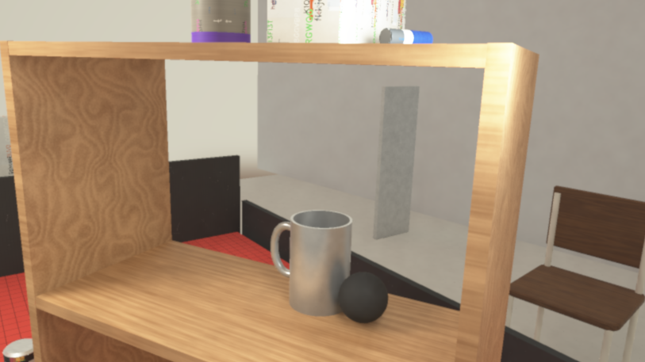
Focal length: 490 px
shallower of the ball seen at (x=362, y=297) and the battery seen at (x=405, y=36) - the battery
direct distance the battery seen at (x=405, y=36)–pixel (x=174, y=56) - 19.8 cm
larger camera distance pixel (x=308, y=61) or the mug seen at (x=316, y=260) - the mug seen at (x=316, y=260)
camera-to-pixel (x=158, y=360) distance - 80.9 cm
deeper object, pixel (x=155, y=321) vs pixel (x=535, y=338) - pixel (x=535, y=338)
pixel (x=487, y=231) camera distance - 33.4 cm
